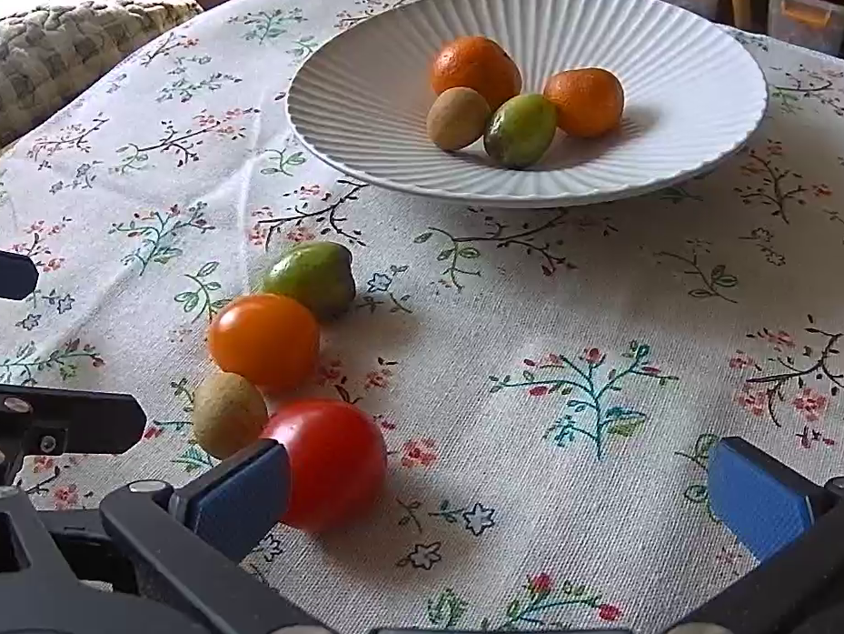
[request] Using top-left origin pixel coordinates, which of the large orange mandarin at x=475, y=70 or the glossy round red tomato at x=332, y=463 has the maximum vertical coordinate?
[A] the glossy round red tomato
[B] the large orange mandarin
[reply] A
[request] Treated as a south-up map, would the smooth orange round tomato at x=264, y=340 lie to the north of the glossy round red tomato at x=332, y=463?
[A] yes
[B] no
[reply] B
[request] If detections are sorted by top-left-origin y in descending order, which comes first, the large orange mandarin at x=475, y=70 or the green oval fruit at x=314, y=276?
[A] the large orange mandarin
[B] the green oval fruit
[reply] B
[request] Subtracting the camera distance of the green-brown oval fruit at x=521, y=131 from that of the small dull tan-brown round fruit at x=230, y=416, is the result negative or positive?
[A] negative
[B] positive
[reply] A
[request] Moving the center of a region of interest from the smaller orange mandarin at x=584, y=102 over to the green oval fruit at x=314, y=276, is the horizontal move to the right or left?
[A] right
[B] left
[reply] B
[request] If the camera were level and pointing due north, would the smooth orange round tomato at x=264, y=340 be toward the west or east?
[A] east
[B] west
[reply] B
